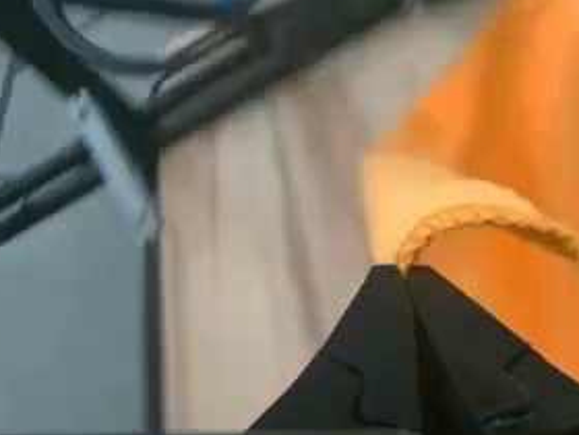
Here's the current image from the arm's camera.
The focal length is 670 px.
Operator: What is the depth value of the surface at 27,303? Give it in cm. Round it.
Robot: It's 213 cm away.
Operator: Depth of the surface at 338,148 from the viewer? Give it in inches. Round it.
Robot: I'd say 23 in.
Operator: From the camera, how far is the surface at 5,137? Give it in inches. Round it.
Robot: Maybe 110 in.
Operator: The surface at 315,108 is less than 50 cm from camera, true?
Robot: No
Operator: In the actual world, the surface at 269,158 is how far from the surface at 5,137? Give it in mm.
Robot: I get 2475 mm.
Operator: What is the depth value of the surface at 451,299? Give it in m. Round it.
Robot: 0.09 m.
